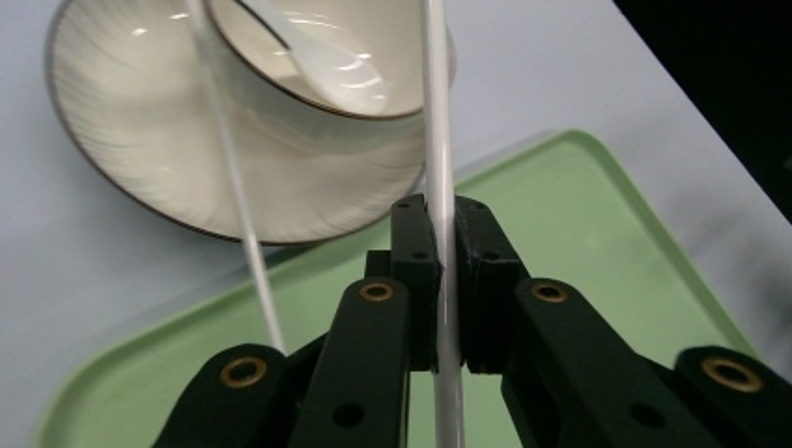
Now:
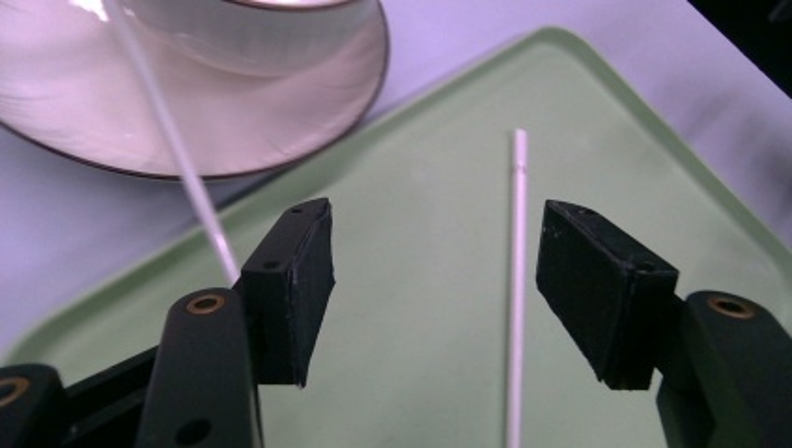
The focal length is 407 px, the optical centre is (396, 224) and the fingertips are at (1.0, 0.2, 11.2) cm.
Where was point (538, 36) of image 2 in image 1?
[565, 137]
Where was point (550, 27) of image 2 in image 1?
[575, 130]
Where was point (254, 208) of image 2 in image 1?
[293, 270]
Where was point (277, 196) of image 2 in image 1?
[314, 262]
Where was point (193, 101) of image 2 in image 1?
[256, 162]
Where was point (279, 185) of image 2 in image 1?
[317, 253]
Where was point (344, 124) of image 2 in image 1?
[384, 204]
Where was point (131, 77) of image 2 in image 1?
[210, 135]
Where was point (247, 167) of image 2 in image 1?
[295, 232]
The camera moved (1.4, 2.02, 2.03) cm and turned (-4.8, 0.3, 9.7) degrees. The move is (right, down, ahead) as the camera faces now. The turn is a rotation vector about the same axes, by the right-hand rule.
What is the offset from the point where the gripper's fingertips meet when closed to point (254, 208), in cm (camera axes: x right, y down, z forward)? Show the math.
In image 1: (293, 270)
Lens distortion: small
Without the rotation = (293, 270) rotated by (4.8, -0.3, -9.7) degrees = (298, 253)
Shift in y = 253 - 208 = 45 px
Pixels from centre = 253 - 224 = 29 px
Depth = (focal length × move down - pixels from centre × move ahead) / shift = (407 × 2.02 - 29 × 2.03) / 45 = (822.14 - 58.87) / 45 = 763.27 / 45 = 17.0 cm
Right of the camera = (x - centre x) × depth / focal length = (254 - 396) × 17.0 / 407 = -5.9 cm
Down from the camera = (y - centre y) × depth / focal length = (208 - 224) × 17.0 / 407 = -0.7 cm
From the fingertips = (right, down, depth) - fingertips = (-5.9, -0.7, 17.0) - (1.0, 0.2, 11.2) = (-6.9, -0.9, 5.8) cm
Between the fingers? no
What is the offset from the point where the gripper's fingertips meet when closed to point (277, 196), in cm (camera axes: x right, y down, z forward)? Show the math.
In image 1: (314, 262)
Lens distortion: small
Without the rotation = (314, 262) rotated by (4.8, -0.3, -9.7) degrees = (317, 241)
Shift in y = 241 - 196 = 45 px
Pixels from centre = 241 - 224 = 17 px
Depth = (focal length × move down - pixels from centre × move ahead) / shift = (407 × 2.02 - 17 × 2.03) / 45 = (822.14 - 34.51) / 45 = 787.63 / 45 = 17.5 cm
Right of the camera = (x - centre x) × depth / focal length = (277 - 396) × 17.5 / 407 = -5.1 cm
Down from the camera = (y - centre y) × depth / focal length = (196 - 224) × 17.5 / 407 = -1.2 cm
From the fingertips = (right, down, depth) - fingertips = (-5.1, -1.2, 17.5) - (1.0, 0.2, 11.2) = (-6.1, -1.4, 6.3) cm
Between the fingers? no
